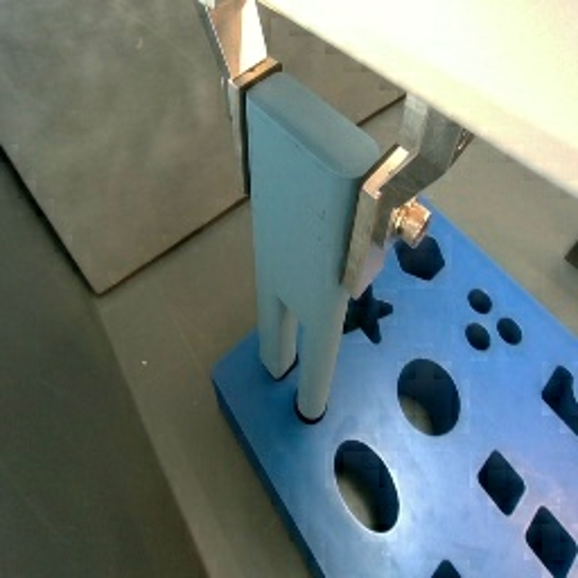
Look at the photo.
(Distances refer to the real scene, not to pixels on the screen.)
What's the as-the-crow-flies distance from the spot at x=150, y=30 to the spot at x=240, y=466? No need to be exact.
approximately 12 inches
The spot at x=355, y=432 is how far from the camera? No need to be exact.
approximately 9 inches
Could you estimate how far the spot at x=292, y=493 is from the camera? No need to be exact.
approximately 9 inches
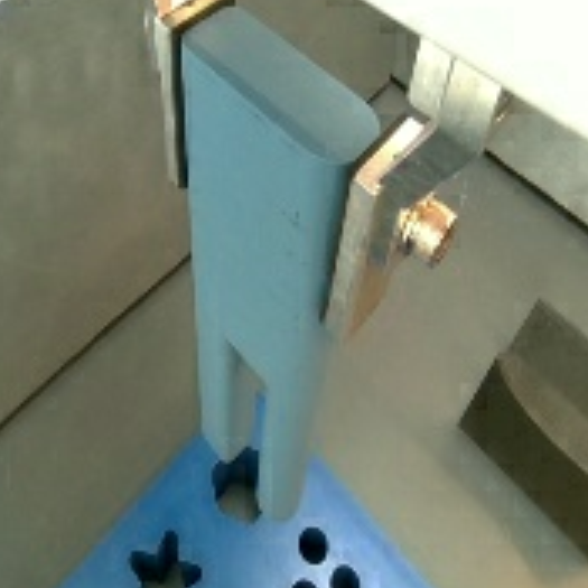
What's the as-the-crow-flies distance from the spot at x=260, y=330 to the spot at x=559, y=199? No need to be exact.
approximately 20 inches
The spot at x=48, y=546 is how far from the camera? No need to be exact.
approximately 14 inches
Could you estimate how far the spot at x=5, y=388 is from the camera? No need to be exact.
approximately 16 inches
